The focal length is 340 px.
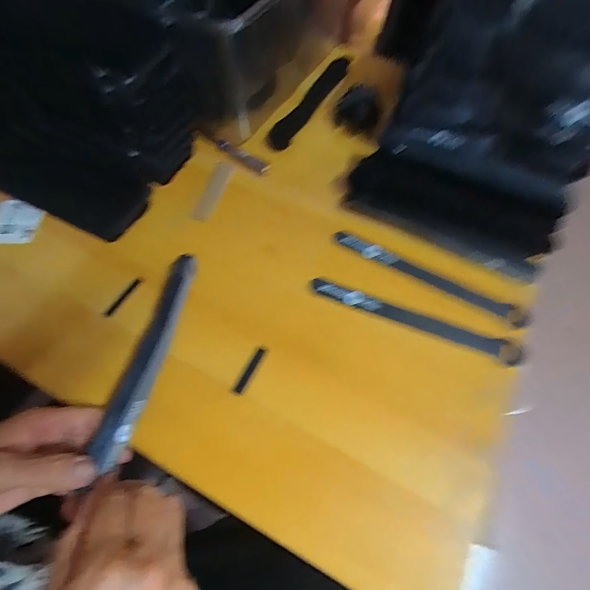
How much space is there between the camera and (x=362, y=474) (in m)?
0.264

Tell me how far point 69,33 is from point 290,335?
1.042 ft

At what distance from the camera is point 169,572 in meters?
0.179

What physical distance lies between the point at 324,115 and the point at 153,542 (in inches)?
18.93

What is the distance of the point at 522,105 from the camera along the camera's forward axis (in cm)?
32.9

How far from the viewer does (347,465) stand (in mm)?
268

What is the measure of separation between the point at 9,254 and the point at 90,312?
0.131 m

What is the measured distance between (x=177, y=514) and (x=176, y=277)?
18.5cm

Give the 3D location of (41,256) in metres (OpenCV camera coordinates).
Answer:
(-0.271, -0.041, 0.361)

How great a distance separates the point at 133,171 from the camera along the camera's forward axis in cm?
41.6

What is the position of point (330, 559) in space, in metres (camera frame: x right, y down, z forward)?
(0.025, 0.187, 0.239)

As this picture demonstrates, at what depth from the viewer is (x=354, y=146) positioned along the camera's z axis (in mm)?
443

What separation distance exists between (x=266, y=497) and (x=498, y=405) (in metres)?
0.202

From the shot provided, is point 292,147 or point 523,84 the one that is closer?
point 523,84

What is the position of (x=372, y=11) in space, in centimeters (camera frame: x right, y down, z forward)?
(45.9, -167.6, 200.0)

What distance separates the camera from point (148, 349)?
276mm

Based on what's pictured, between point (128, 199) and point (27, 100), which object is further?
point (128, 199)

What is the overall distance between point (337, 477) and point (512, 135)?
0.373 metres

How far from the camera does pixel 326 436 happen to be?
27.6 centimetres

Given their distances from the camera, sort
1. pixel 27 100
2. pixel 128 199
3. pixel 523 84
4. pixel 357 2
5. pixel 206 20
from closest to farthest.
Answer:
1. pixel 206 20
2. pixel 523 84
3. pixel 27 100
4. pixel 128 199
5. pixel 357 2

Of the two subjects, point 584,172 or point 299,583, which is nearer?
point 299,583

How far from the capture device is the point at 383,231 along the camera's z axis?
36.6cm

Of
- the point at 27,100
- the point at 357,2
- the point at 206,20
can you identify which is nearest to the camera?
the point at 206,20
